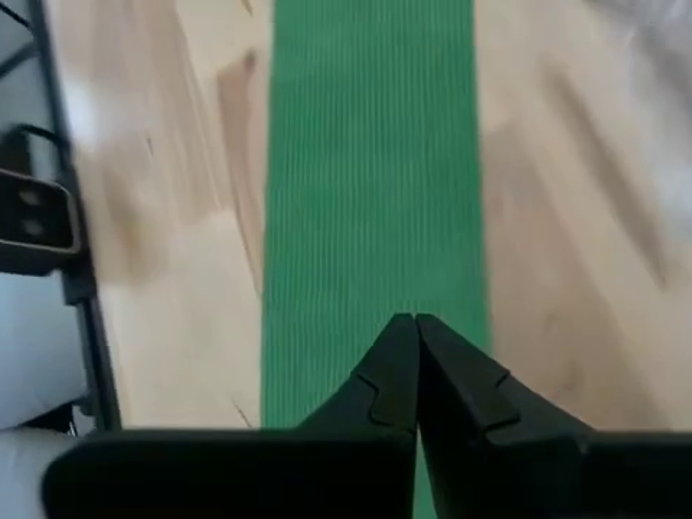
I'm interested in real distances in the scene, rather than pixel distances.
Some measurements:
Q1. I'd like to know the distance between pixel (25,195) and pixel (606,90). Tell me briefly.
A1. About 0.274 m, straight-line.

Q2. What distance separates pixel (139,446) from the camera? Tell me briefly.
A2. 0.035 m or so.

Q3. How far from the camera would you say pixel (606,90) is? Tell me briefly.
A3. Looks like 0.166 m.

